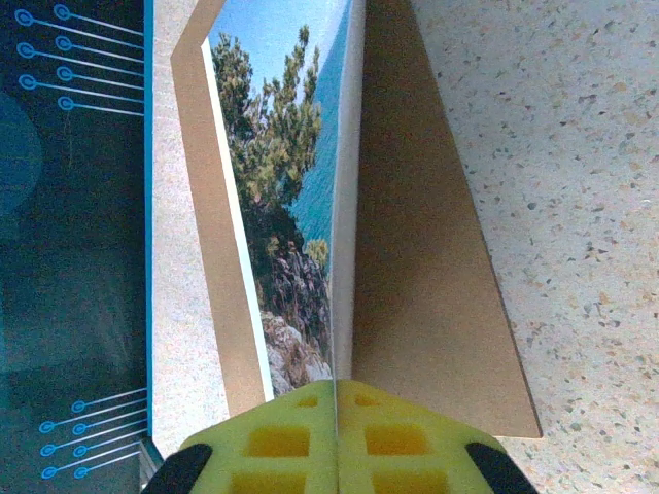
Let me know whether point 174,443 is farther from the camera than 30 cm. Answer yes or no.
yes
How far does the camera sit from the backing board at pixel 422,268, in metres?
0.209 m
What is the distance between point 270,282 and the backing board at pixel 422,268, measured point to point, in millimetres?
146 mm
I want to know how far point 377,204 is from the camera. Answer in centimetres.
23.1 cm
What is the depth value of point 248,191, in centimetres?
33.8 cm
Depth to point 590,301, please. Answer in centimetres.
15.1 cm
